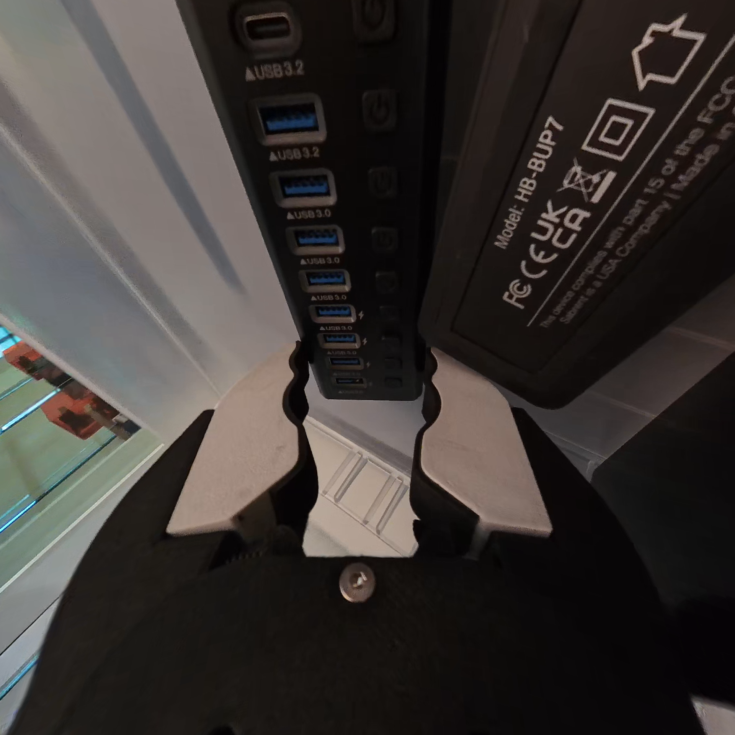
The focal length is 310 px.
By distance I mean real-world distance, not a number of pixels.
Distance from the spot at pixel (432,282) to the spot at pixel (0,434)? 578.0 cm
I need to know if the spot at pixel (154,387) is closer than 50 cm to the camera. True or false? true
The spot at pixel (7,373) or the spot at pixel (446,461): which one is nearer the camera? the spot at pixel (446,461)
